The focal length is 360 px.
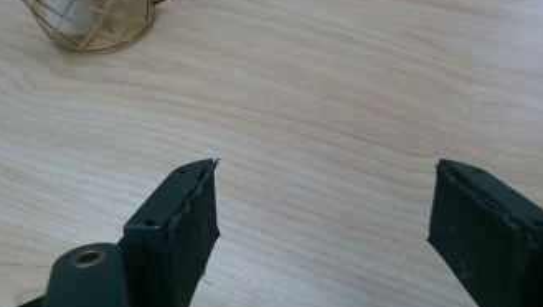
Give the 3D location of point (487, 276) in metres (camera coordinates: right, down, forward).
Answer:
(0.046, 0.026, 0.073)

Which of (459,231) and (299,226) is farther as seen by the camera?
(299,226)

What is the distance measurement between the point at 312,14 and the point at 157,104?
0.124 metres

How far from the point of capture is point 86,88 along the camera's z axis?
21.8 cm

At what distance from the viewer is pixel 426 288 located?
13.7 centimetres

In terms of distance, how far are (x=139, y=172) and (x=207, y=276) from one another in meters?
0.065

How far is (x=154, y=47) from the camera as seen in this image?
0.238 meters

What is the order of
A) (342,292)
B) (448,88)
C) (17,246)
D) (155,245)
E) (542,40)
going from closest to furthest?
1. (155,245)
2. (342,292)
3. (17,246)
4. (448,88)
5. (542,40)

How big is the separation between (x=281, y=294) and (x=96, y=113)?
0.469 feet

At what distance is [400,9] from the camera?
0.249 metres

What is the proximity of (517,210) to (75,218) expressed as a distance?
0.170 m

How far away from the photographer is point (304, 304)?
0.137 metres

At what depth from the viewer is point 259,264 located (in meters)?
0.148

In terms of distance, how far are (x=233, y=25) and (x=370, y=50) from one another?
94mm

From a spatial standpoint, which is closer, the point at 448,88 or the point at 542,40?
the point at 448,88

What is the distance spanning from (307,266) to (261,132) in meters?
0.075

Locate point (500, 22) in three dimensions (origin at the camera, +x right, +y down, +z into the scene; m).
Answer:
(0.156, -0.089, 0.235)

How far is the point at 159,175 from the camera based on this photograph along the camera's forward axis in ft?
0.582

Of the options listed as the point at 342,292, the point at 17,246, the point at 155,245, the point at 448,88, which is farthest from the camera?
the point at 448,88

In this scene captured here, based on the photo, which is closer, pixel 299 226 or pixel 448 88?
pixel 299 226

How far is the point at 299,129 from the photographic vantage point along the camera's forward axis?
18.9 centimetres

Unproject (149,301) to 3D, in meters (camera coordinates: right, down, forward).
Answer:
(-0.024, 0.030, 0.072)

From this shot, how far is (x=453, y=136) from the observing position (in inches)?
7.10
